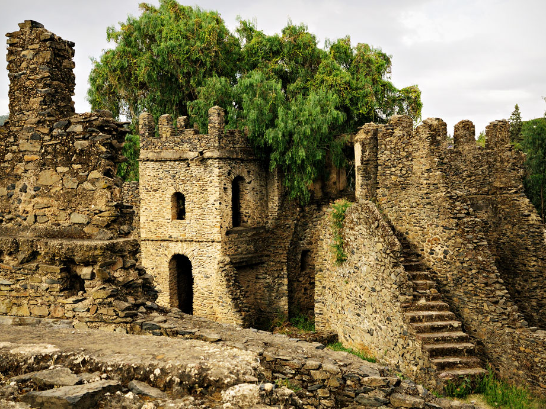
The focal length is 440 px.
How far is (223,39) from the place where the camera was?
60.5 ft

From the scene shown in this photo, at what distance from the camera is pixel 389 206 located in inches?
538

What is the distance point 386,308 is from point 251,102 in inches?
352

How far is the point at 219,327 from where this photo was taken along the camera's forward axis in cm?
666

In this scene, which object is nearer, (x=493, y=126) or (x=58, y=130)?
(x=58, y=130)

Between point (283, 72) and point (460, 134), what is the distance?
287 inches

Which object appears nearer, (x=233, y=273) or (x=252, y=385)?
(x=252, y=385)

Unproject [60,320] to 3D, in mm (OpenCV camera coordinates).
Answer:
(-2992, 1638, 6102)

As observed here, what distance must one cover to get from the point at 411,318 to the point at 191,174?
30.8 feet

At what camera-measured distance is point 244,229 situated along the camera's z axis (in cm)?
1654

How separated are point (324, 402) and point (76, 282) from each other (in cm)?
391

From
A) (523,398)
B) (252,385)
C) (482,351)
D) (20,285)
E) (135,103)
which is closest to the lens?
(252,385)

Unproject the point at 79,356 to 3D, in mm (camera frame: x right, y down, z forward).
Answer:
(-1766, 1392, 3959)

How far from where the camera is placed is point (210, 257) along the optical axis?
15942mm

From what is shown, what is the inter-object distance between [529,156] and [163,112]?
2269cm

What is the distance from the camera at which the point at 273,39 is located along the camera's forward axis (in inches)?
706

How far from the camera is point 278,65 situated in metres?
17.7

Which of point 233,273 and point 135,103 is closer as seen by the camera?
point 233,273

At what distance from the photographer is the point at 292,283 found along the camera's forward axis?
706 inches

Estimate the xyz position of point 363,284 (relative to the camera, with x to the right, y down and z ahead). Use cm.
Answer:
(249, 222, 1218)

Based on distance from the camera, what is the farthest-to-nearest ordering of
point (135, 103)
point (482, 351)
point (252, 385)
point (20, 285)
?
point (135, 103)
point (482, 351)
point (20, 285)
point (252, 385)

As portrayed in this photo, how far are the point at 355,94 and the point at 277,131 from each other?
3.90 meters

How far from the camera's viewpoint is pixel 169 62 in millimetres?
18153
